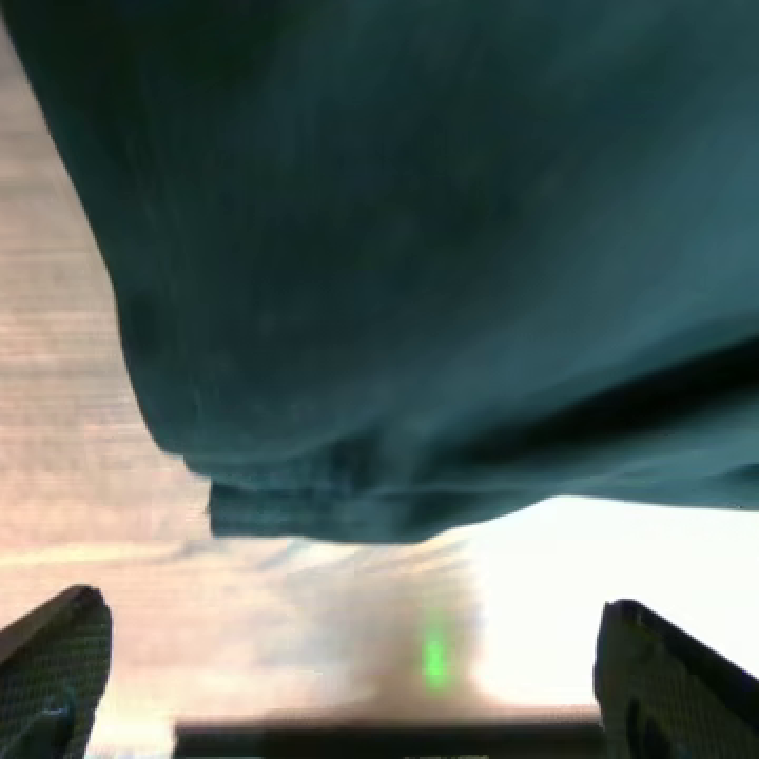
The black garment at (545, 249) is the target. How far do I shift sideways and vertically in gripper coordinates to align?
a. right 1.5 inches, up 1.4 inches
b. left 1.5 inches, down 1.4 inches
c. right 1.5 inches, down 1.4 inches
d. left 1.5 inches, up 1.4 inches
a.

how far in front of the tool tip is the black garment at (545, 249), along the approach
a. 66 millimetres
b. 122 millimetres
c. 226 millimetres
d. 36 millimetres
a.

